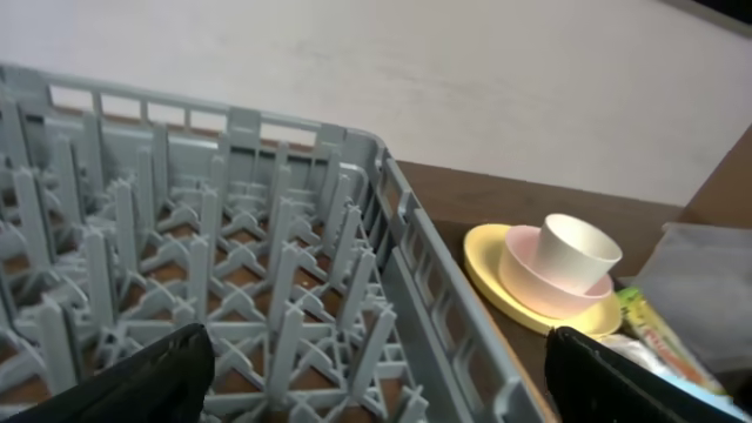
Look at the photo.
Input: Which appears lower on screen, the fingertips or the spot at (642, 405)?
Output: the spot at (642, 405)
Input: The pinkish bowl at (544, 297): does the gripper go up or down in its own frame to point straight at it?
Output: down
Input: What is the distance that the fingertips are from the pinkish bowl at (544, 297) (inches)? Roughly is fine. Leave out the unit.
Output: 13
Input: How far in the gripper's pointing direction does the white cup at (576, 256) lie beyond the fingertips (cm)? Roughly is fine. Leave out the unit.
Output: 24
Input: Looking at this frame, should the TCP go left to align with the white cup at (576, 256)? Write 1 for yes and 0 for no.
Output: 0
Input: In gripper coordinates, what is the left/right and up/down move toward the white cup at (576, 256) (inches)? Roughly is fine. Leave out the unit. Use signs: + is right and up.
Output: [7, -5]
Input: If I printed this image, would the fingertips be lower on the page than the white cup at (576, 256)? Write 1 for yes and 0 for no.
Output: 1
